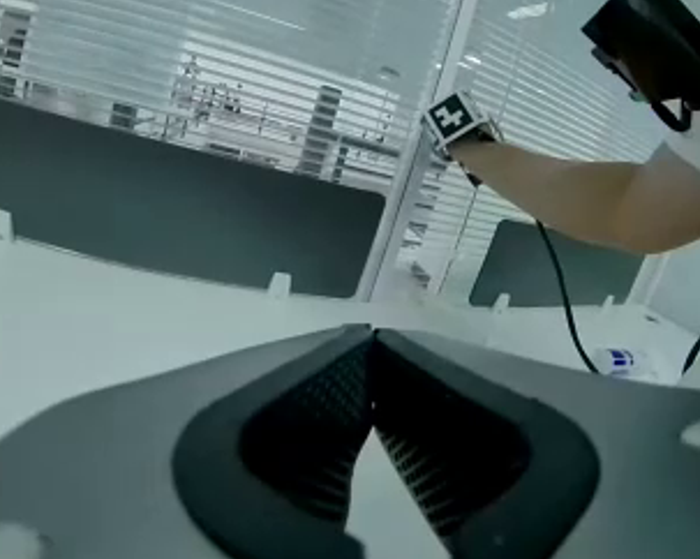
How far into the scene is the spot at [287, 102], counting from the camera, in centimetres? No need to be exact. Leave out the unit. 54
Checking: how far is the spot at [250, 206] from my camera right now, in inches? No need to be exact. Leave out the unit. 23
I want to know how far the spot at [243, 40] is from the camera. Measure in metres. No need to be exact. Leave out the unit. 0.47
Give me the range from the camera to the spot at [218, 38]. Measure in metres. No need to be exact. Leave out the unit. 0.46
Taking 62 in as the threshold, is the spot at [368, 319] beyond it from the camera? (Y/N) N
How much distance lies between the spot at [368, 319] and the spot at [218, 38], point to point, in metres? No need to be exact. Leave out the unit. 0.59
